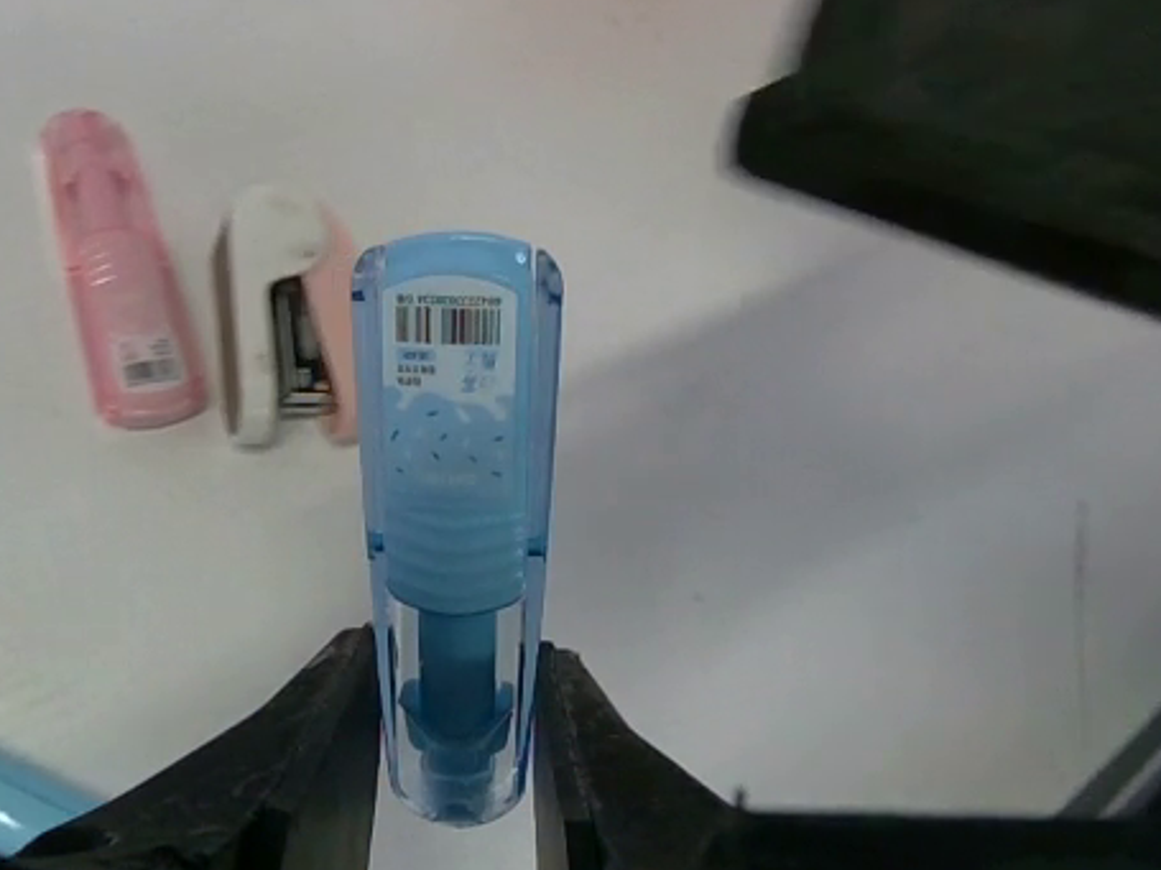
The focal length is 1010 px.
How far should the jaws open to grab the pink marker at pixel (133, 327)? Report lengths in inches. It measures about 1.0 inches.
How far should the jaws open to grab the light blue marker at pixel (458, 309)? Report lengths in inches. It measures about 0.9 inches.
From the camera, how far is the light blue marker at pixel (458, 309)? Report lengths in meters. The light blue marker at pixel (458, 309) sits about 0.124 meters away.
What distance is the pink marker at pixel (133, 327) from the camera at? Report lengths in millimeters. The depth is 248 millimeters.
